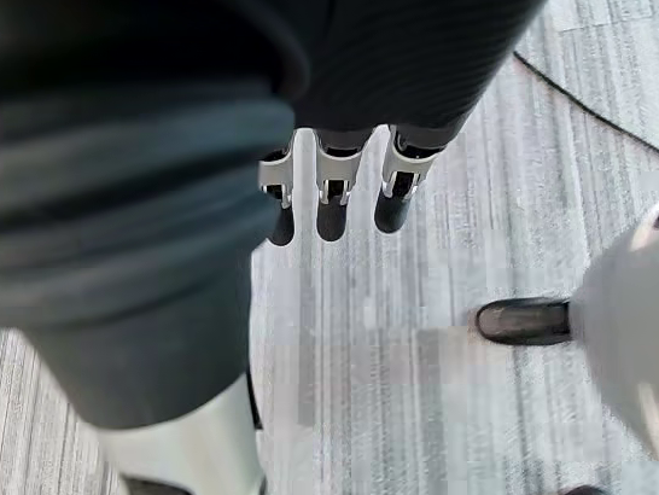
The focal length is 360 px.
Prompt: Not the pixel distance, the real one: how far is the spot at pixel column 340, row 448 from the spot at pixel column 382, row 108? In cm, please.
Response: 59.5 cm

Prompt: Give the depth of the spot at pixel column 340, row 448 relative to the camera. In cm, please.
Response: 56.6 cm

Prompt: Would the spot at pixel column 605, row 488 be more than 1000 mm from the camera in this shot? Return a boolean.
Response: false

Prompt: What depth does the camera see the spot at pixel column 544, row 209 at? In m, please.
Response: 0.571 m

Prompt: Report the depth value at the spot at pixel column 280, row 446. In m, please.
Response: 0.591 m

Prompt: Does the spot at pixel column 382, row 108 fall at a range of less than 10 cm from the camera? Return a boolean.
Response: true

